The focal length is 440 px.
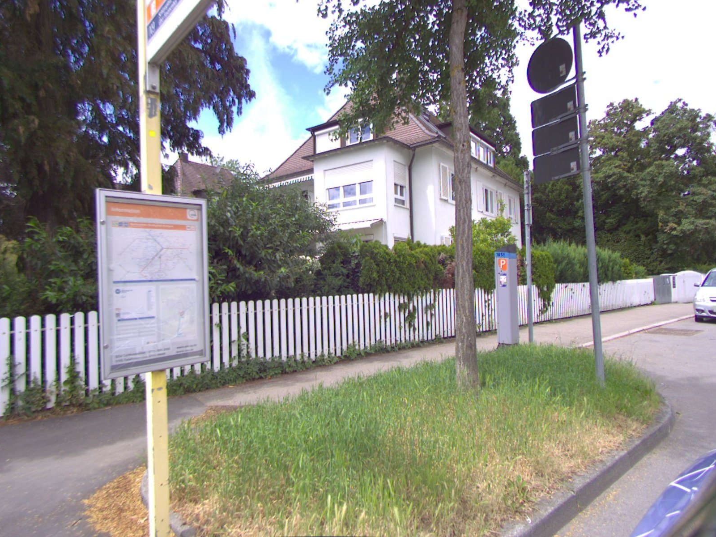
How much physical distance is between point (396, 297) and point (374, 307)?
559 mm

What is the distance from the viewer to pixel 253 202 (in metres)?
7.67

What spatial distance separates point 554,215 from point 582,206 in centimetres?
160

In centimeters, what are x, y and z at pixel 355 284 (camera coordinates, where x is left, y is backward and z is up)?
(7, -872, -31)

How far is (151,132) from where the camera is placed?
241 cm

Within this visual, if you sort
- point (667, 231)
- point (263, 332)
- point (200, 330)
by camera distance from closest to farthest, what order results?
point (200, 330), point (263, 332), point (667, 231)

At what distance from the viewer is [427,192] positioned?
59.9 ft

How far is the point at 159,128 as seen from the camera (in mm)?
2229

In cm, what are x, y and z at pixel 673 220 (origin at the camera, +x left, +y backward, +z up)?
(-1665, -2473, 245)

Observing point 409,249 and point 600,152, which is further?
point 600,152

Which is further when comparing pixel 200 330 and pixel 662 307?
pixel 662 307

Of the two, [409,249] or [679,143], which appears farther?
[679,143]

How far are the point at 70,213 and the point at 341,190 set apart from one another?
11587mm

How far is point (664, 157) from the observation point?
24804 millimetres

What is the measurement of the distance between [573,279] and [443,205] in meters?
6.01

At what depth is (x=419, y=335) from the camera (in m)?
9.13

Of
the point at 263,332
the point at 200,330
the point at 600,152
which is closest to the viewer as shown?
the point at 200,330

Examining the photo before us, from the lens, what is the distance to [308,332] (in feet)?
24.3

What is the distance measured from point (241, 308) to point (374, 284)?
2.85 m

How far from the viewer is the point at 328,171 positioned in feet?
61.4

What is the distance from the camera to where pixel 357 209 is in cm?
1778

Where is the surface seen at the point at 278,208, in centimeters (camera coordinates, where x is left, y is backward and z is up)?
(153, -842, 111)

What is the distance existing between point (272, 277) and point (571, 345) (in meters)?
6.06
